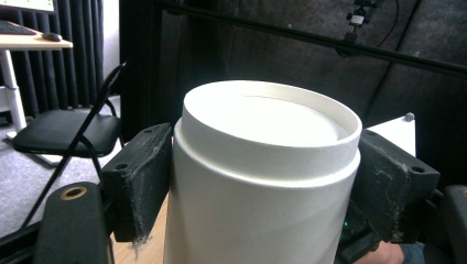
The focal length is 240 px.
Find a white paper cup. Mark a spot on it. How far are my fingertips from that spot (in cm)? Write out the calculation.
Where the fingertips would meet: at (254, 148), depth: about 11.4 cm
White paper cup: at (267, 154), depth: about 6.3 cm
Forward = object depth - fingertip depth = 6.3 - 11.4 = -5.1 cm
Right of the fingertips: about -0.1 cm
Down from the fingertips: about -0.2 cm
Distance = sqrt(forward^2 + right^2 + down^2) = sqrt((-5.1)^2 + (-0.1)^2 + (-0.2)^2) = 5.1 cm
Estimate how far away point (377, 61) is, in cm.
102.4
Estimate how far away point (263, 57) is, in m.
1.221
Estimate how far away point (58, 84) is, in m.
1.933
